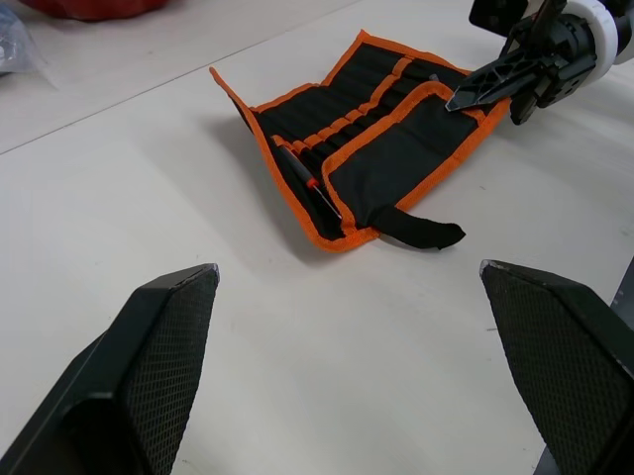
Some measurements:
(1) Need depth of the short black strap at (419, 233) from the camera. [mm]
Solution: 247 millimetres.
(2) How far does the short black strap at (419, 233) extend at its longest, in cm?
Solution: 5.7 centimetres.
